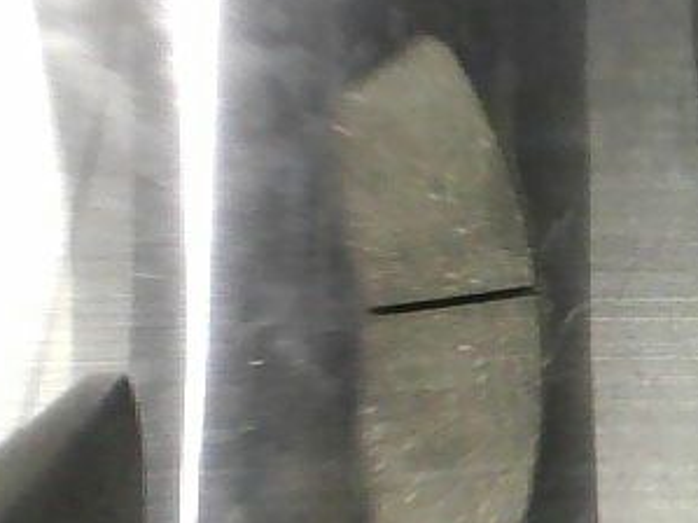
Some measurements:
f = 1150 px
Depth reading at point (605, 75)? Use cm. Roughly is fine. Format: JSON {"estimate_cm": 22}
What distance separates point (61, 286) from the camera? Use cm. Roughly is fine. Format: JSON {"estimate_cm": 23}
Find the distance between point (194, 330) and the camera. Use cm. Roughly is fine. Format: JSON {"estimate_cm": 22}
